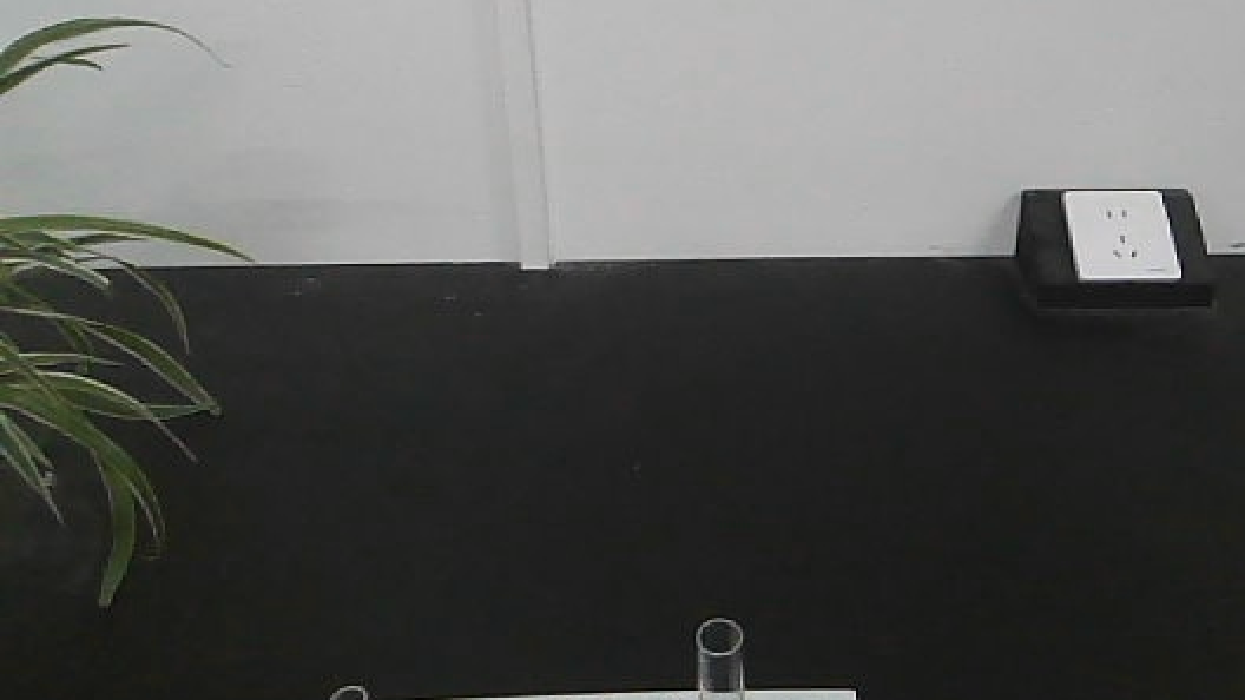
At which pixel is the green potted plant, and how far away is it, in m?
(104, 385), 0.658 m
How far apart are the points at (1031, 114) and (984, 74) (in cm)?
5.7
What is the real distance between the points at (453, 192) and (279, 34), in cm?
19.4
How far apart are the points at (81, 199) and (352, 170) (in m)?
0.24
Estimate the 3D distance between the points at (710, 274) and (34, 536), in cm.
53.0
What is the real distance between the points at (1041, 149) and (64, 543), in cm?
78.4
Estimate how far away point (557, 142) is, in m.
1.00
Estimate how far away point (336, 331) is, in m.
0.96
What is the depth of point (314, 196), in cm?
103.1
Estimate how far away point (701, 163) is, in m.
1.02
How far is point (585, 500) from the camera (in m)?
0.77
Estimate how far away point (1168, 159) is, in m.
1.03
